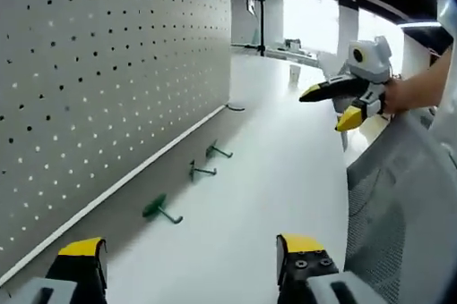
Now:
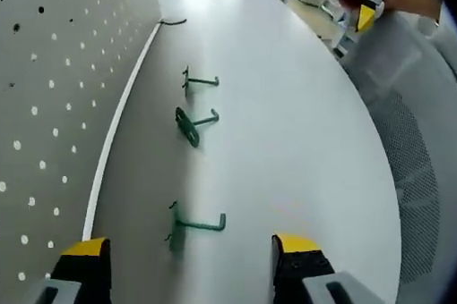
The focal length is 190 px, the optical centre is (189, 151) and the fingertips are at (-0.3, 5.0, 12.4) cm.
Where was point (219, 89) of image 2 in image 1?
[230, 160]
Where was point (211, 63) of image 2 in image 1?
[238, 143]
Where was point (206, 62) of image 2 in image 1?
[235, 140]
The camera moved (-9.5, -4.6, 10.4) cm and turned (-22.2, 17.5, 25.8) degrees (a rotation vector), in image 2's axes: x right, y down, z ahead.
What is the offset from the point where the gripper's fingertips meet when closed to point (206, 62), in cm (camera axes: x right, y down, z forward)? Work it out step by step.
Match in image 1: (235, 140)
Lens distortion: small
With the camera's turn undone = (235, 140) rotated by (22.2, -17.5, -25.8) degrees = (151, 55)
Disparity in x = 151 - 206 = -55 px
Pixels from centre = 151 - 189 = -38 px
Depth = (focal length * move right - pixels from centre * move ahead) / disparity = (190 * (-9.5) - (-38) * 10.4) / (-55) = (-1805 - (-395.2)) / (-55) = -1409.8 / (-55) = 25.6 cm
Right of the camera ~ 2.4 cm
Down from the camera ~ -13.2 cm
From the fingertips = (right, down, depth) - fingertips = (2.4, -13.2, 25.6) - (-0.3, 5.0, 12.4) = (2.7, -18.2, 13.2) cm
Between the fingers? no
